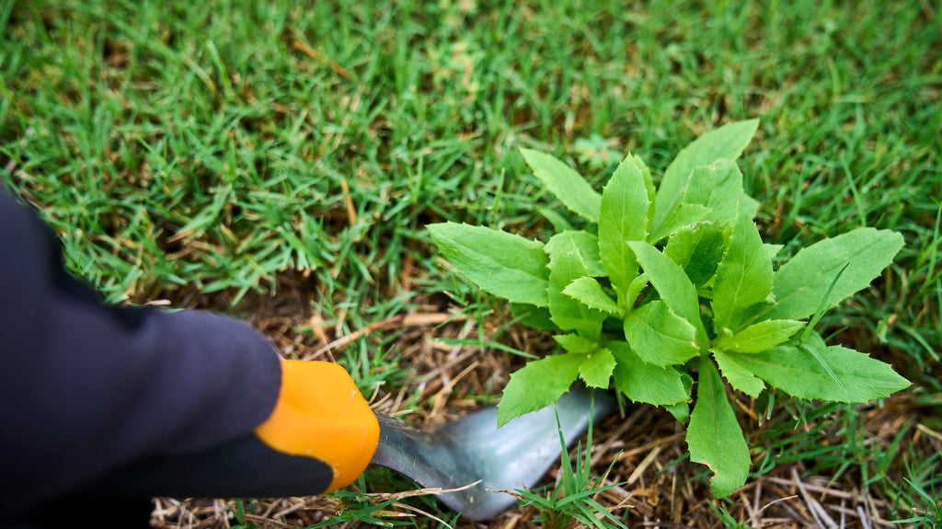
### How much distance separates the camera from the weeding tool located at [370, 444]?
12.7 inches.

